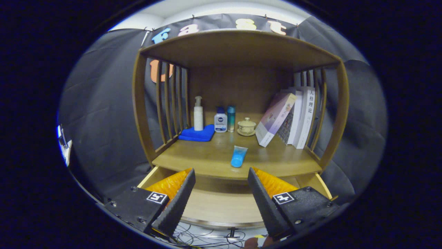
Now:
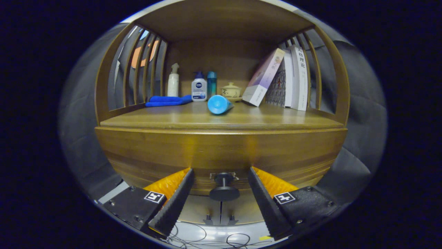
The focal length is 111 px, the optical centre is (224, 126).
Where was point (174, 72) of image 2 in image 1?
[198, 104]
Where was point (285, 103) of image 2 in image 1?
[288, 142]
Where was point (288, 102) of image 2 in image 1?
[290, 141]
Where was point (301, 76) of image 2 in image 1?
[306, 121]
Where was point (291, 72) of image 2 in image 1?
[298, 115]
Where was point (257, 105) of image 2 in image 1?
[264, 146]
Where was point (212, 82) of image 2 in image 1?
[231, 115]
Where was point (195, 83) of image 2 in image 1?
[217, 118]
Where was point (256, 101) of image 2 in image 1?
[264, 143]
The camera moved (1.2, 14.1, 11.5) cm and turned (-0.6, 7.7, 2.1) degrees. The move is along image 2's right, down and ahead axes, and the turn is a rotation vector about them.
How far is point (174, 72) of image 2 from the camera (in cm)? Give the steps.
Match in image 1: (198, 104)
Lens distortion: too large to triangulate
Estimated depth ~ 37.7 cm
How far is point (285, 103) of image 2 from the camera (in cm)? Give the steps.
Match in image 1: (288, 142)
Lens distortion: too large to triangulate
Estimated depth ~ 30.3 cm
